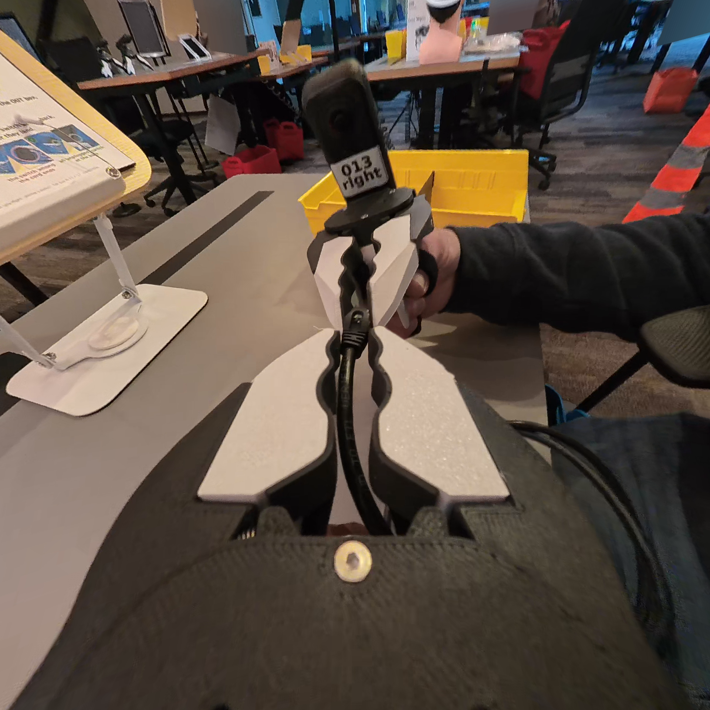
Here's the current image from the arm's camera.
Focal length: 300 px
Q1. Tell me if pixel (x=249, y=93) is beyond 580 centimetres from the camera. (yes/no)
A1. no

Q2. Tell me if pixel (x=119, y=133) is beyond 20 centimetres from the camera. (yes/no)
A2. yes

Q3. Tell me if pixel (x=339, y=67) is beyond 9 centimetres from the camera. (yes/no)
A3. yes

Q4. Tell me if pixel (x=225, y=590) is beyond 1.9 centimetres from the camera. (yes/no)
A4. yes

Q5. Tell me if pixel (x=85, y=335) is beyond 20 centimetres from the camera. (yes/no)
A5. yes

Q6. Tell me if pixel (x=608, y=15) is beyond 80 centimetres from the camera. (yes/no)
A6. yes

